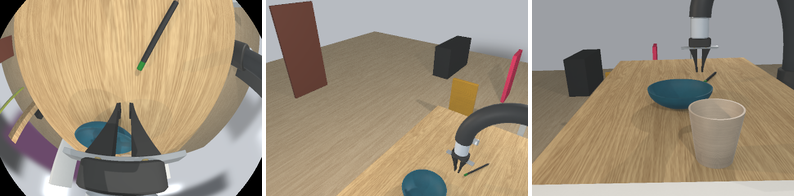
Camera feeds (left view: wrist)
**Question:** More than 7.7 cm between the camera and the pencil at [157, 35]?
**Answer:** yes

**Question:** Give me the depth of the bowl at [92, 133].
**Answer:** That's 24.7 cm.

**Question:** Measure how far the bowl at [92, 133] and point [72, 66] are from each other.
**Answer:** About 20.4 cm, straight-line.

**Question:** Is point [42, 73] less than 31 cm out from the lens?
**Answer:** yes

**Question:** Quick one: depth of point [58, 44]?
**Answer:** About 10.1 cm from the camera.

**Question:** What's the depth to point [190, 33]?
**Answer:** Approximately 9.7 cm.

